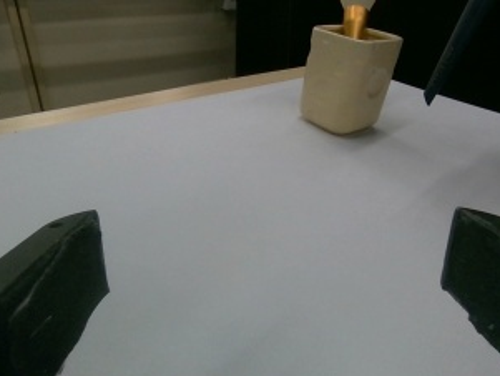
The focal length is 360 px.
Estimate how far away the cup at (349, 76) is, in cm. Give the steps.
Actual size: about 10.2 cm
Endpoints: (338, 134), (356, 41)
Size in pixels = sqrt((356 - 338)^2 + (134 - 41)^2) = 95 px
Distance from the camera = focal length * actual size / size in pixels = 360 * 10.2 / 95 = 38.7 cm
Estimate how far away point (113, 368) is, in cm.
17.9
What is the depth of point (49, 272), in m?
0.068
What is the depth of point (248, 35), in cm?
140.5
